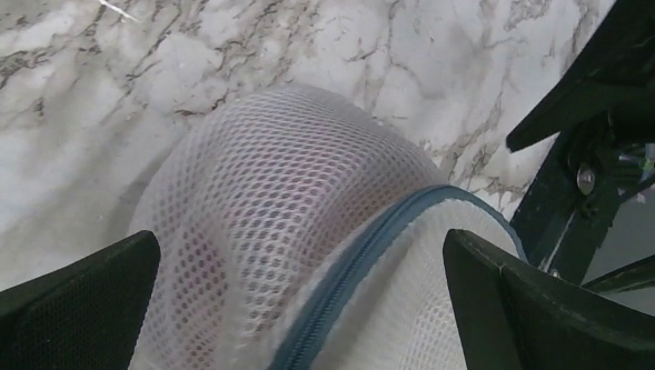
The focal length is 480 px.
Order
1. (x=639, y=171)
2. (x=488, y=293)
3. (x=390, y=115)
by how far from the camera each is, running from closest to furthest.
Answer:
1. (x=488, y=293)
2. (x=390, y=115)
3. (x=639, y=171)

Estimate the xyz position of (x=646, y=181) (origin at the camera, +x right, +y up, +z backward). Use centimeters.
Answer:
(34.6, 0.4, -52.0)

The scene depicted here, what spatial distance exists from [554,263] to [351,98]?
261mm

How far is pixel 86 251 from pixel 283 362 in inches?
4.83

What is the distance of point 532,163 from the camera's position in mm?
412

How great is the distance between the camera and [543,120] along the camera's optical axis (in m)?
0.219

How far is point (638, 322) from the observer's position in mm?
77

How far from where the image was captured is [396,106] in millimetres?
321

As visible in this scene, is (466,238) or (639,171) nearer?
(466,238)

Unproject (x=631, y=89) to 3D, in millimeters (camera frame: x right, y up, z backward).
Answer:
(137, 43, -216)

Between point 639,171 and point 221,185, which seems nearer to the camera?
point 221,185

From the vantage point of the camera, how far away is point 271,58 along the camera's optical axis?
0.873ft

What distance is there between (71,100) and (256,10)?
10.7cm

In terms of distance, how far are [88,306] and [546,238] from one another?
0.403 m

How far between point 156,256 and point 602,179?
45.7cm

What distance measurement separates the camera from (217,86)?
0.249 metres

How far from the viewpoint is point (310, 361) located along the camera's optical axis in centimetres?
14.4

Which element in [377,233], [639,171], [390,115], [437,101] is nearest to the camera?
[377,233]

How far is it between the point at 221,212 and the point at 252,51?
121 mm

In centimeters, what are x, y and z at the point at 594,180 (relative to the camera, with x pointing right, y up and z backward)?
(25.6, 0.4, -46.1)

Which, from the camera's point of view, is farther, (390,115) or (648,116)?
(648,116)

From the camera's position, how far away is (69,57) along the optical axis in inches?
8.21

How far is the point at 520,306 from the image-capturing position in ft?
0.314
